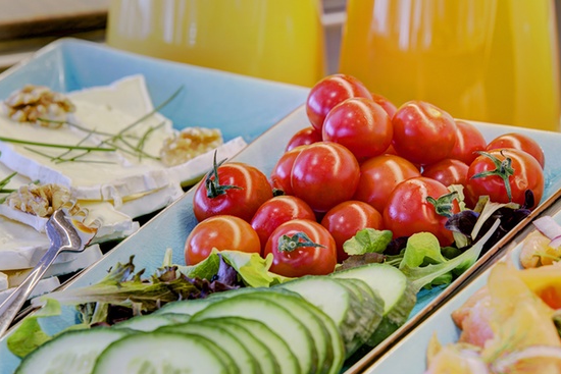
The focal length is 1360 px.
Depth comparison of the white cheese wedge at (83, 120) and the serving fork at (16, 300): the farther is the white cheese wedge.
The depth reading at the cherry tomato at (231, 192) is 532 mm.
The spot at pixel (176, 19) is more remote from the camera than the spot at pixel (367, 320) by 236 mm.
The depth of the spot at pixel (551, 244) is 481 mm.
